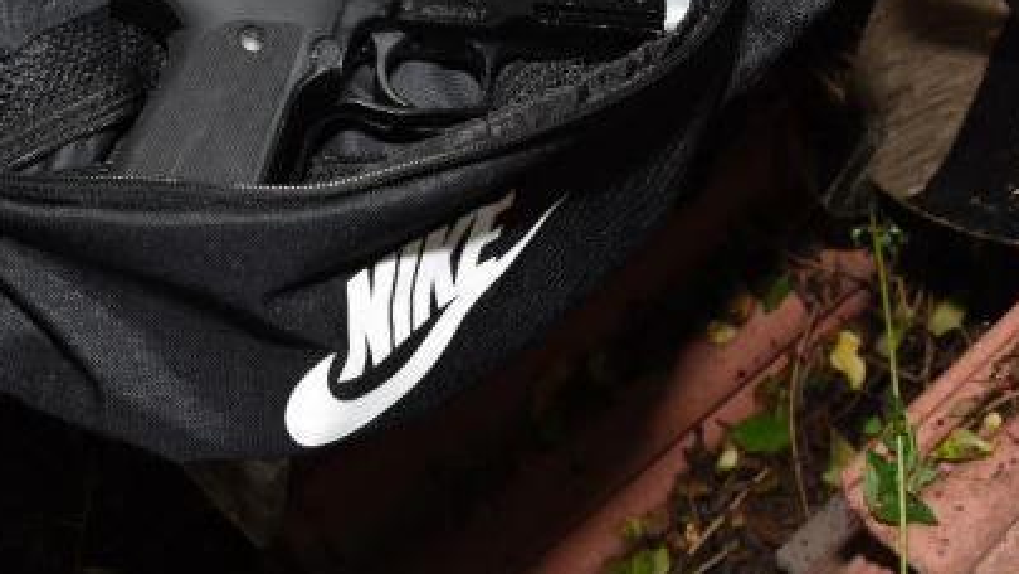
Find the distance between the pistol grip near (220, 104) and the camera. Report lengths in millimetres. 589 mm
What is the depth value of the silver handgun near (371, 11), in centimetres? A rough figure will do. 61 cm
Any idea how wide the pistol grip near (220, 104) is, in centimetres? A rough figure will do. 5 cm
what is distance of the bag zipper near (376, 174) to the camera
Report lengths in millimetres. 539 mm
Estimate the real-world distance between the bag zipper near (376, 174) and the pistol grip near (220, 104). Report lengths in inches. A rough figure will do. 3 in
